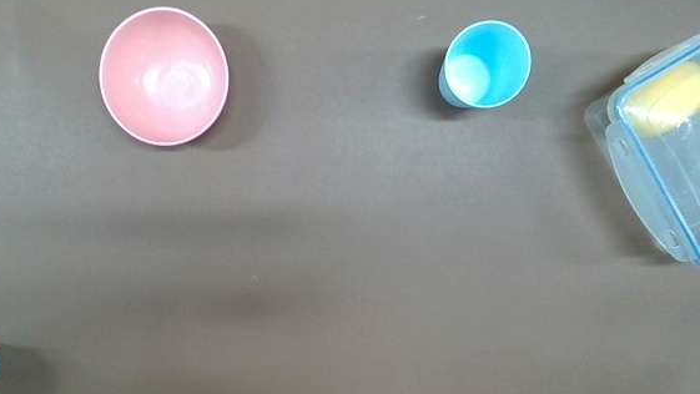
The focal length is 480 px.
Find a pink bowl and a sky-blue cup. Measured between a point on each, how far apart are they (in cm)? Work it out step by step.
Pink bowl: pixel (164, 74), depth: about 51.9 cm
Sky-blue cup: pixel (484, 71), depth: about 50.2 cm
Gap across the image: about 34.0 cm
Depth gap = 51.9 - 50.2 = 1.7 cm
Distance = sqrt(gap across the image^2 + depth gap^2) = sqrt(34.0^2 + 1.7^2) = 34.0 cm
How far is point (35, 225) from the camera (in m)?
0.575
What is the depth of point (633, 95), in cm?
43.5
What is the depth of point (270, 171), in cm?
54.3
